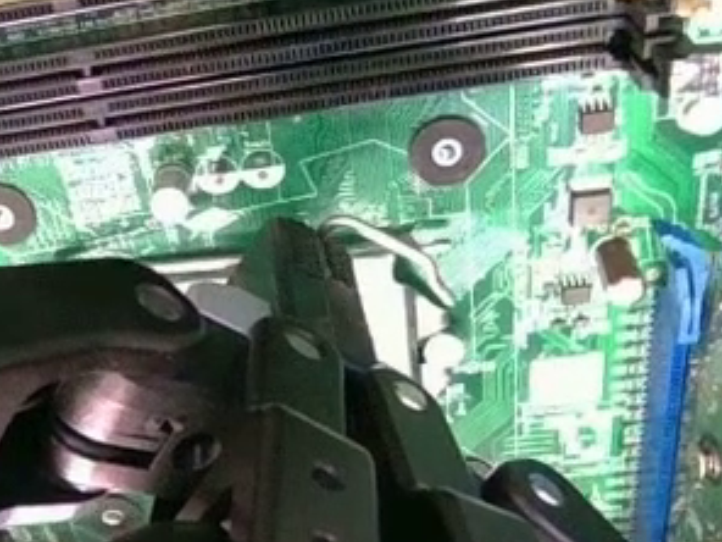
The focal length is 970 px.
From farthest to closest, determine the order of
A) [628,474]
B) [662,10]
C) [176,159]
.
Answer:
[628,474] > [176,159] > [662,10]

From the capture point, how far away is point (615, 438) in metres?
0.197

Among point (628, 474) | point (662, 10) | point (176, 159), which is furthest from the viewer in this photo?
point (628, 474)

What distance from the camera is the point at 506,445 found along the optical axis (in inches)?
7.73

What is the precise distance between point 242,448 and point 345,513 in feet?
0.046

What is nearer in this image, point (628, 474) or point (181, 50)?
point (181, 50)

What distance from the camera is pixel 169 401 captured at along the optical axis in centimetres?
10.8

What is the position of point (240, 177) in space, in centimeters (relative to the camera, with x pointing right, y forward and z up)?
(-2.0, 15.9, 1.5)

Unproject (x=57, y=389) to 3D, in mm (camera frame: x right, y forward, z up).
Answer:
(-34, 103, -13)

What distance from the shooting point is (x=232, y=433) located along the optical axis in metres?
0.101

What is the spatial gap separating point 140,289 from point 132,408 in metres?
0.014

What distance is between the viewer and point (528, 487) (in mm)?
120

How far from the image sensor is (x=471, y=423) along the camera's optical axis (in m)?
0.193

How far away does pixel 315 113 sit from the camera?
0.507 feet

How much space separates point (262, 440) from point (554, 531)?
0.127 feet

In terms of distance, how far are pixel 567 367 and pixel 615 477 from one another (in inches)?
1.29

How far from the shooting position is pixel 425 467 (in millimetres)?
111

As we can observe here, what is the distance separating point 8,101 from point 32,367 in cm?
6.5

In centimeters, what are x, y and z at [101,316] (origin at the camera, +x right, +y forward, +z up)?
(-2.8, 10.2, -0.5)

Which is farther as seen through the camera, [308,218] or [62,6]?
[308,218]

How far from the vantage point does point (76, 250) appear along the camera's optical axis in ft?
0.541
